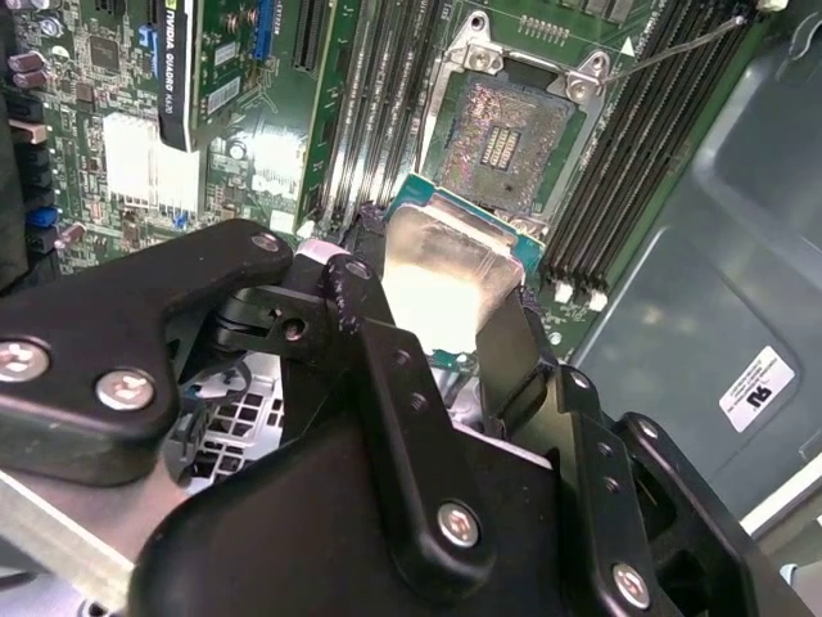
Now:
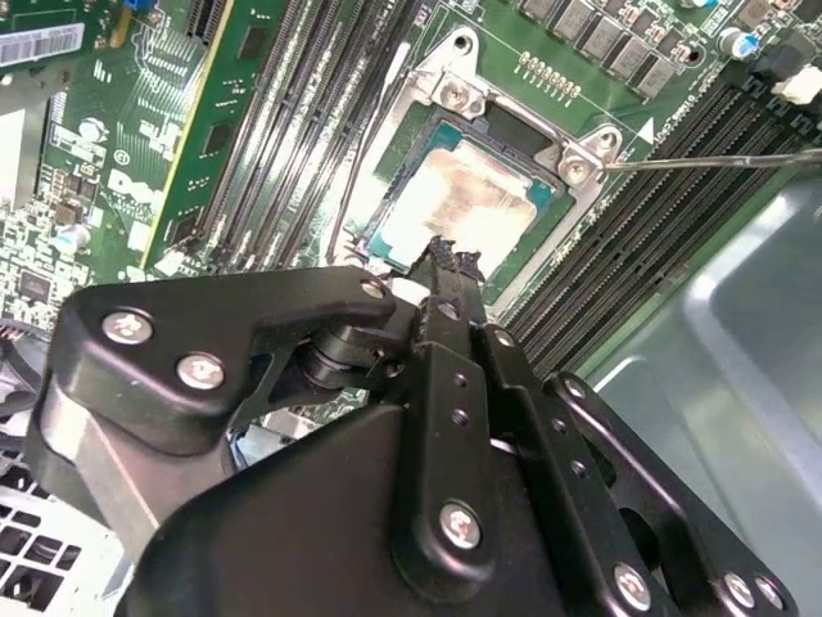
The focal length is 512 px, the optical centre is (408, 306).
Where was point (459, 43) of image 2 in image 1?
[474, 22]
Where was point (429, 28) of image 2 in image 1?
[452, 18]
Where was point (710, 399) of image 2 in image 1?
[722, 234]
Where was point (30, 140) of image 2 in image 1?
[201, 169]
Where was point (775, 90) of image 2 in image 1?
out of view
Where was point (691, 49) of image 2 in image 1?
out of view
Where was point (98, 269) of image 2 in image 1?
hidden
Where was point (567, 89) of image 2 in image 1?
[559, 33]
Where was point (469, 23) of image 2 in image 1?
[479, 7]
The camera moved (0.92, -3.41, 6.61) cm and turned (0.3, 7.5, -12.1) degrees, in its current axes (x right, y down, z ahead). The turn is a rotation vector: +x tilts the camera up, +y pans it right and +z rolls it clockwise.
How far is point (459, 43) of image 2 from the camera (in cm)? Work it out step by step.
In image 1: (474, 22)
Lens distortion: small
Corrected for the turn = (474, 22) rotated by (-0.3, -7.5, 12.1) degrees = (464, 43)
Parallax in x = 464 - 459 = 5 px, too small to triangulate
Estimated depth: about 15.1 cm
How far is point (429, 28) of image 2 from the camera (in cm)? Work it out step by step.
In image 1: (452, 18)
Lens distortion: small
Corrected for the turn = (452, 18) rotated by (-0.3, -7.5, 12.1) degrees = (444, 33)
Parallax in x = 444 - 429 = 15 px
Pixels from centre = 444 - 408 = 36 px
Depth = (focal length * move right - pixels from centre * move ahead) / parallax = (512 * 0.92 - 36 * 6.61) / 15 = (471.04 - 237.96) / 15 = 233.08 / 15 = 15.5 cm
